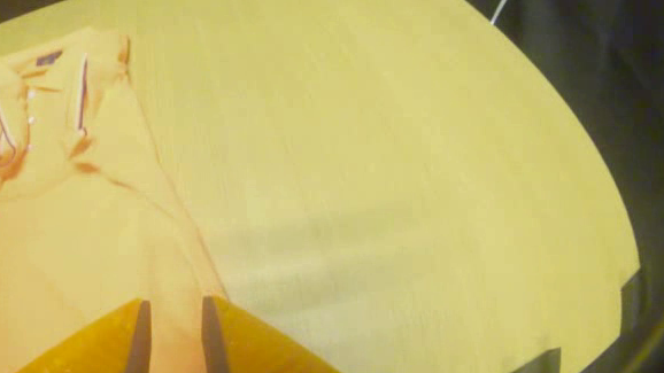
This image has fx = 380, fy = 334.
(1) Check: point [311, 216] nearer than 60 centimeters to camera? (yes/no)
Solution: Yes
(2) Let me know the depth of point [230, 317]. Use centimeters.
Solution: 13.1
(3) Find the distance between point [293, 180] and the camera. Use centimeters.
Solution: 26.5
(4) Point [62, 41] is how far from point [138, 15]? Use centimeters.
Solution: 11.2
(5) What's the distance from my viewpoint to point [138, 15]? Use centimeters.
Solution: 38.1
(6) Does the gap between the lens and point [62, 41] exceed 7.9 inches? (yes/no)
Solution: Yes
